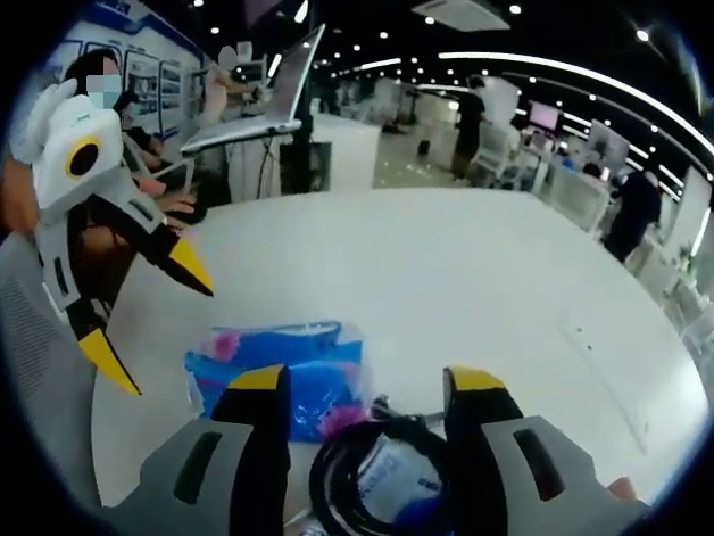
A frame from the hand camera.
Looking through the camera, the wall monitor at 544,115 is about 186.5cm away.
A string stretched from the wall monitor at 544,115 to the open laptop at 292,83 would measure 323.2cm.
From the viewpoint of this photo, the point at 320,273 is 28.9cm away.
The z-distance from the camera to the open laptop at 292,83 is 41.5cm.
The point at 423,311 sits 25.4cm from the camera.
